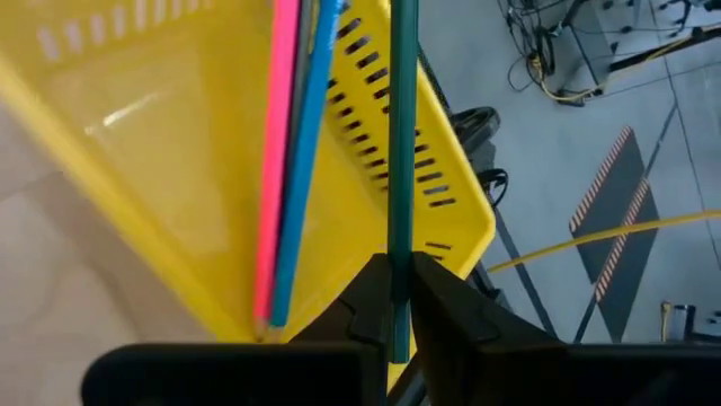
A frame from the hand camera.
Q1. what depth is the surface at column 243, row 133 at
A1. 15.4 centimetres

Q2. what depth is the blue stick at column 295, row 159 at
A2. 12.7 centimetres

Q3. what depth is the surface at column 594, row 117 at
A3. 248.7 centimetres

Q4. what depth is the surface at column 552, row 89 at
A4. 216.1 centimetres

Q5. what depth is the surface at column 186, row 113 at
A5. 14.1 centimetres

